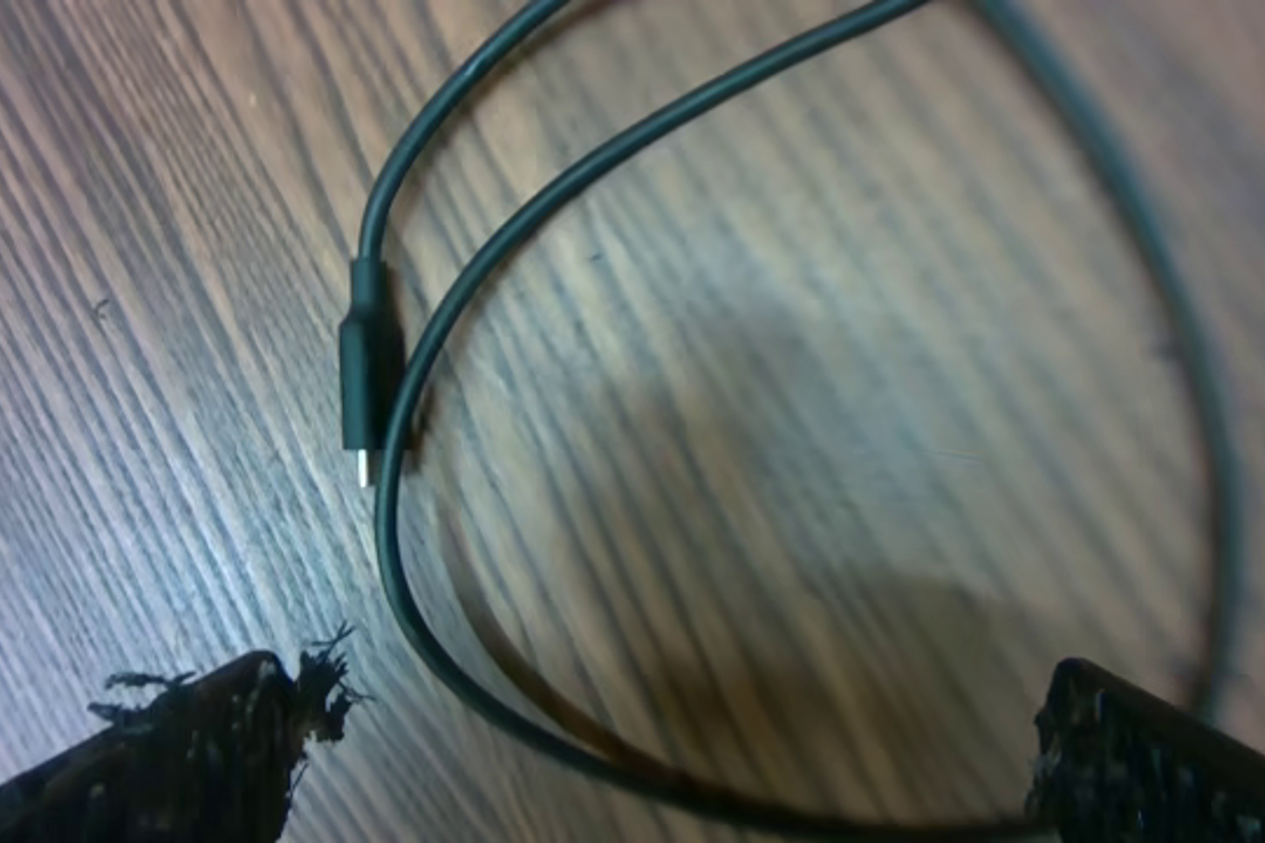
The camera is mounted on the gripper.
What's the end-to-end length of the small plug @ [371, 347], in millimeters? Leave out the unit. 39
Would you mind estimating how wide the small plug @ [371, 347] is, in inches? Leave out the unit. 0.4
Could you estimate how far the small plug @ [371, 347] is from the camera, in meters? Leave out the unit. 0.138
